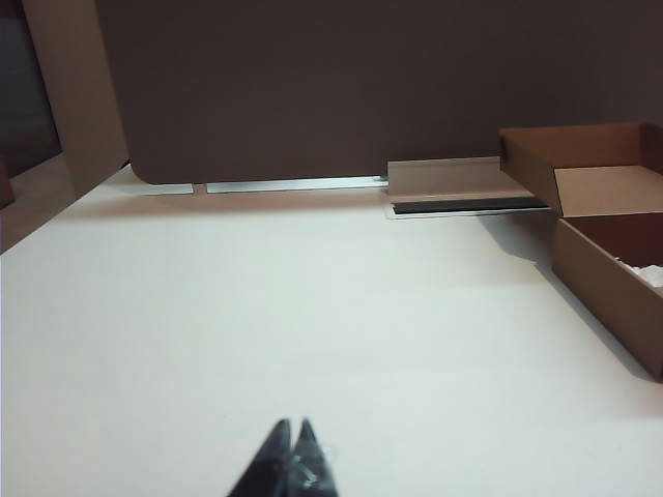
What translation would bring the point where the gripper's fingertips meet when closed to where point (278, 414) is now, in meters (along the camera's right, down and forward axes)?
(-0.035, 0.080, 0.242)

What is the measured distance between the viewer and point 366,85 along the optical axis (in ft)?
2.33

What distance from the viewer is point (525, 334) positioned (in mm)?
411

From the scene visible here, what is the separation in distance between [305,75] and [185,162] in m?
0.24

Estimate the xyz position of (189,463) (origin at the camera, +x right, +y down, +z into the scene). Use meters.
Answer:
(-0.097, 0.137, 0.303)

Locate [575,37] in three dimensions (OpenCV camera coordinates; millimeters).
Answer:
(340, -307, 684)

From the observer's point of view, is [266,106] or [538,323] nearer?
[538,323]

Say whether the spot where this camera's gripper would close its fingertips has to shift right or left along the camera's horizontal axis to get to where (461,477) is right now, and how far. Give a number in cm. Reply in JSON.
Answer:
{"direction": "right", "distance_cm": 8.2}

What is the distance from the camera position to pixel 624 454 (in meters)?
0.29

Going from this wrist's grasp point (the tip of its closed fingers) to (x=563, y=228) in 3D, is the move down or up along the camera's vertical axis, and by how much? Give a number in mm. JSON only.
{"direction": "up", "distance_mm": 60}

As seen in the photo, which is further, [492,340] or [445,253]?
[445,253]

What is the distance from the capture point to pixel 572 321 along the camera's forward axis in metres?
0.43

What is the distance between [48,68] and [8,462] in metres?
1.50

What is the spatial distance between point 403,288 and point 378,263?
0.06m

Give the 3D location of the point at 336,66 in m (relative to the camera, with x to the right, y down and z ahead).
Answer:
(-0.006, -0.271, 0.698)

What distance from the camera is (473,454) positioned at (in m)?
0.30

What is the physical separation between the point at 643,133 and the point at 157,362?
671mm

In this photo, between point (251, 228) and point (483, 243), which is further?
point (251, 228)

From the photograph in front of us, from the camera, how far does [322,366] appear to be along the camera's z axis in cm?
38.3

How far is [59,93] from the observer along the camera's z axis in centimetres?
148.3

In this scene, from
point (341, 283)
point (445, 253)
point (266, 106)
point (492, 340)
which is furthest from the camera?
point (266, 106)

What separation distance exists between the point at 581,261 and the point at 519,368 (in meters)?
0.14

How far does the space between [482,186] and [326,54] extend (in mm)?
315

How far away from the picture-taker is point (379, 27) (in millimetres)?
673

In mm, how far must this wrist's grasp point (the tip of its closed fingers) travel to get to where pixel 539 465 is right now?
254

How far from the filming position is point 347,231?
2.087ft

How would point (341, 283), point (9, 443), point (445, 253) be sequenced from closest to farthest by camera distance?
point (9, 443) < point (341, 283) < point (445, 253)
